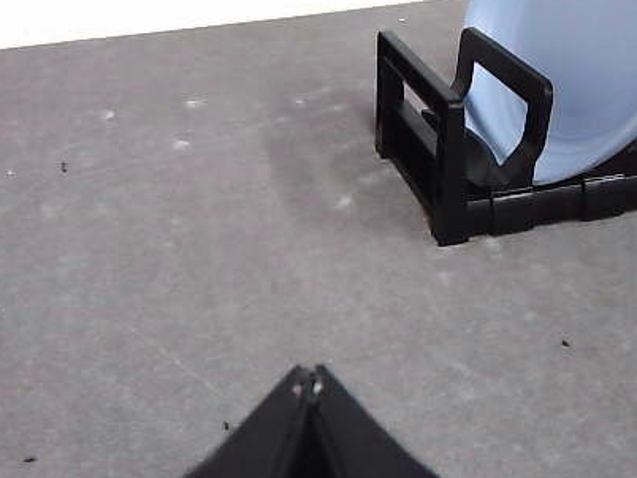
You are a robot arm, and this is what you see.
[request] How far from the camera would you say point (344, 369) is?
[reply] About 30.1 centimeters.
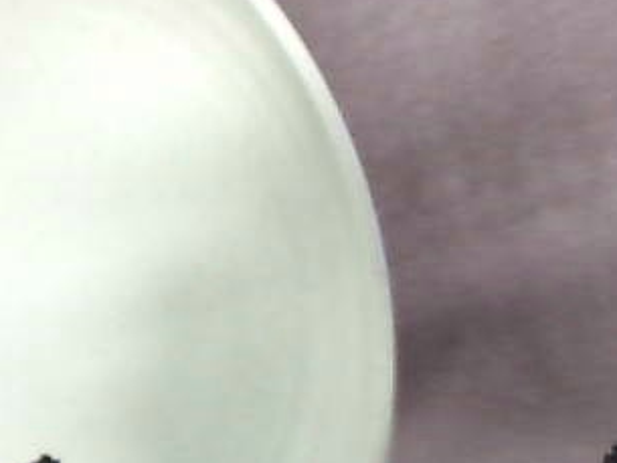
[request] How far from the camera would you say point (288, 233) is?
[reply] About 17.5 centimeters.
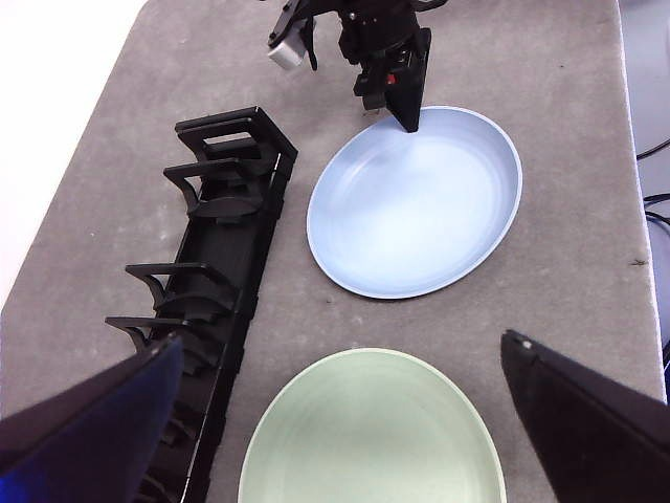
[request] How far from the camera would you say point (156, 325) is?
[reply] About 42.6 centimeters.
